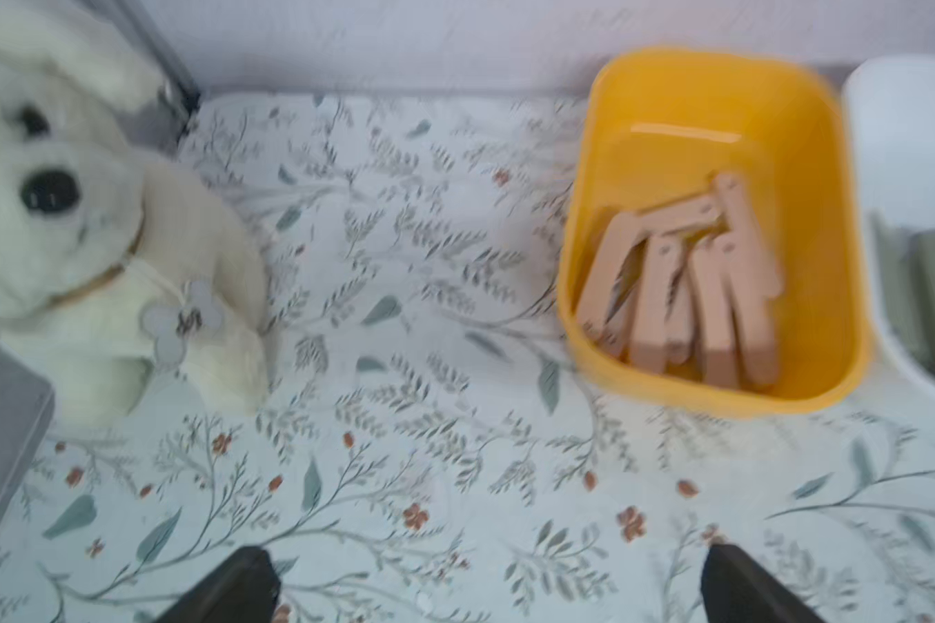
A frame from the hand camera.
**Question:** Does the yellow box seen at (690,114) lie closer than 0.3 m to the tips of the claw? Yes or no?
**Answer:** no

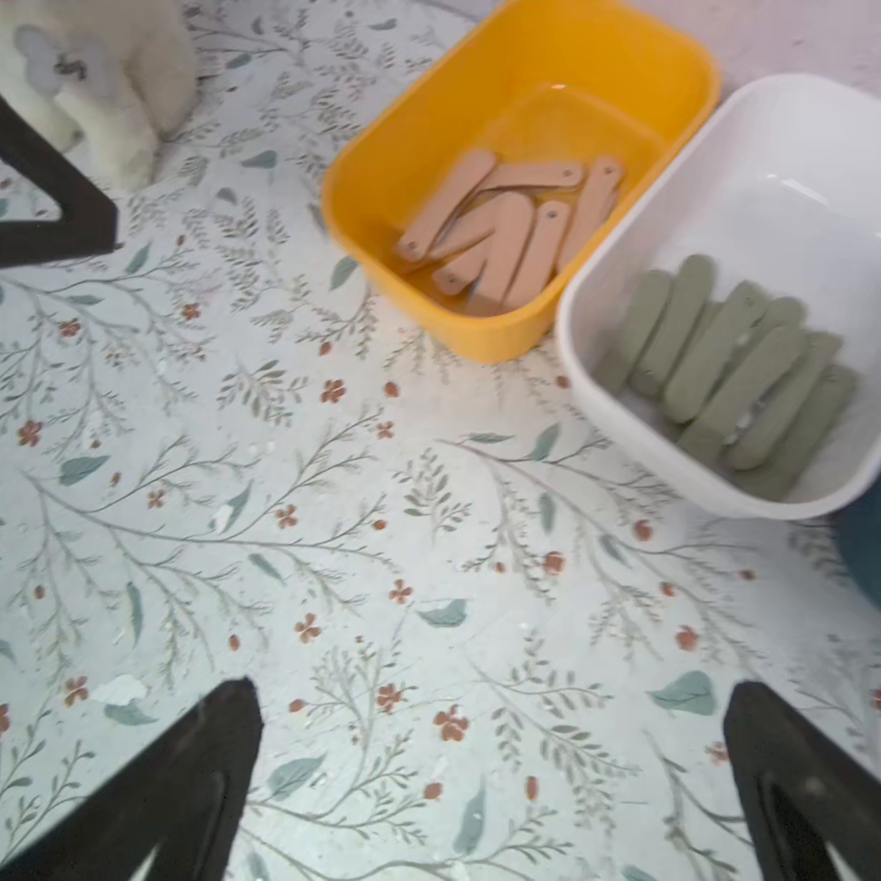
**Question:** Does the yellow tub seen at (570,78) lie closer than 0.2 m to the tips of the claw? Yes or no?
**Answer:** no

